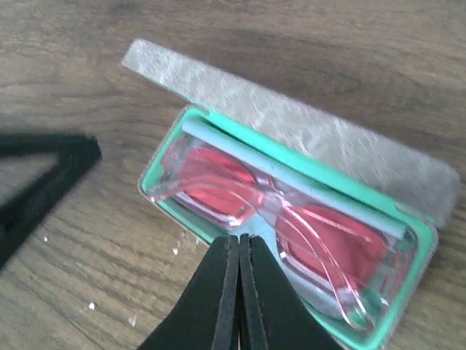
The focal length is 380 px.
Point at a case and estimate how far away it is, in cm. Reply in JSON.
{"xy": [347, 204], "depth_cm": 18.7}
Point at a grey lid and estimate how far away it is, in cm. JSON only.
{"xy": [418, 180], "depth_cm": 11.4}
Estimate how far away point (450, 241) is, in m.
0.175
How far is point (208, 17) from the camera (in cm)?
30.1
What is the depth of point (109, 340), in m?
0.226
